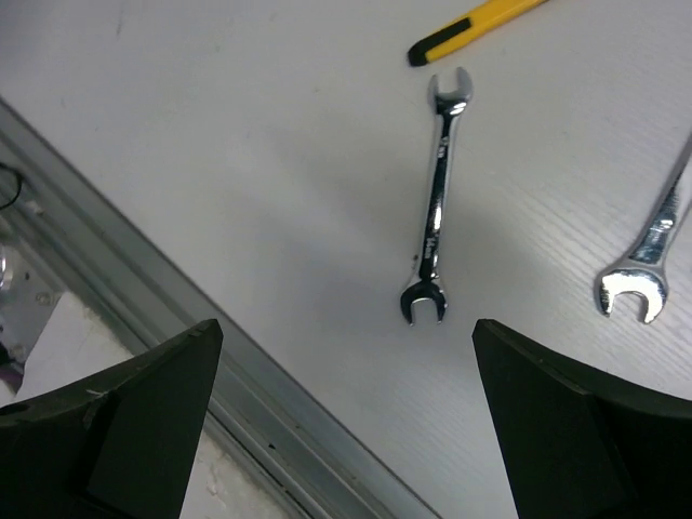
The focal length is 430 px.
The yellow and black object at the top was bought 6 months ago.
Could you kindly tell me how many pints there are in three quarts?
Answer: There are six pints in three quarts.
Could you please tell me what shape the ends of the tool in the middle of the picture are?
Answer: Open U-shaped jaws
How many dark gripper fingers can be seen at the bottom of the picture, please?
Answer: Two
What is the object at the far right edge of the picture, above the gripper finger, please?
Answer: A metal wrench
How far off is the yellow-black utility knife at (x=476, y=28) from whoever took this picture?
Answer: 9.3 inches
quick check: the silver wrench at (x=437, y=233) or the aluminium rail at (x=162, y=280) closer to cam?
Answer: the silver wrench
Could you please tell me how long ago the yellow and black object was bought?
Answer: It was bought 6 months ago.
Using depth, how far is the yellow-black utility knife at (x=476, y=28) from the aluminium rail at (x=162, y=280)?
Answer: 11.2 inches
